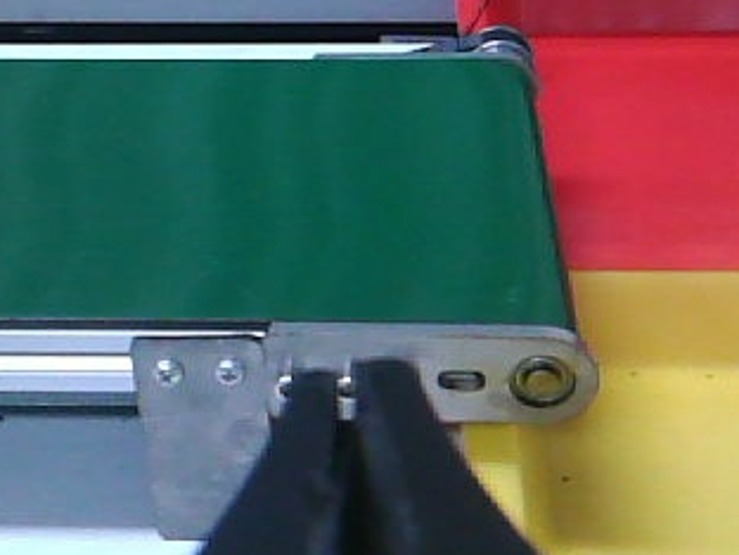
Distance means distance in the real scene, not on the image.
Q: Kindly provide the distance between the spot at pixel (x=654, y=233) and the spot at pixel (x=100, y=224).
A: Best guess: 208 millimeters.
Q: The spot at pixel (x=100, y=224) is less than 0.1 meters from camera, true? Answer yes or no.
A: no
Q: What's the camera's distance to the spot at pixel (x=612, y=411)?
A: Its depth is about 355 millimeters.
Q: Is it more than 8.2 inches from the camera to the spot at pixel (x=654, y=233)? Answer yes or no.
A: yes
